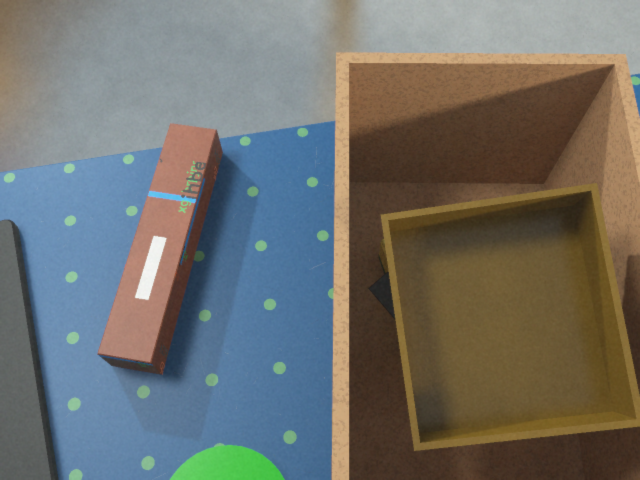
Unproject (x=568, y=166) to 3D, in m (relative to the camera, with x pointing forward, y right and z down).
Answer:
(0.545, 0.203, -0.060)

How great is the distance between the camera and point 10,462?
505 millimetres

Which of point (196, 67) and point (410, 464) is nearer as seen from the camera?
point (410, 464)

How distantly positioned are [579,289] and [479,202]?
9.0 centimetres

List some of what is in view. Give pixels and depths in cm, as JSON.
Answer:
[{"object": "tray", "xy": [510, 319], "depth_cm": 41.9}]

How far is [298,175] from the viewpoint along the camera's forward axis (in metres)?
0.619

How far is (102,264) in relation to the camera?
1.918 ft

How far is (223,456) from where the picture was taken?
0.512 meters

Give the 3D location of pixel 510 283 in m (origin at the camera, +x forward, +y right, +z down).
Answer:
(0.423, 0.121, 0.028)

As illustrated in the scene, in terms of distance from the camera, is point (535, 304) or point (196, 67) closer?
point (535, 304)

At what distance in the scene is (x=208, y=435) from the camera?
0.523 metres

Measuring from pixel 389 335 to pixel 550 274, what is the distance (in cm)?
16.8

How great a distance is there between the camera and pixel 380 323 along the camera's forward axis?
0.556 m

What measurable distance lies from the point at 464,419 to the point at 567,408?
62mm

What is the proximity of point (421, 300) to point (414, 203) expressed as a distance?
0.189 m

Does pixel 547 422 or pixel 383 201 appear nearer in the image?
pixel 547 422

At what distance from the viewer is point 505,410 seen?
16.20 inches

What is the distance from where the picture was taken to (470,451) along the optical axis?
1.681 ft
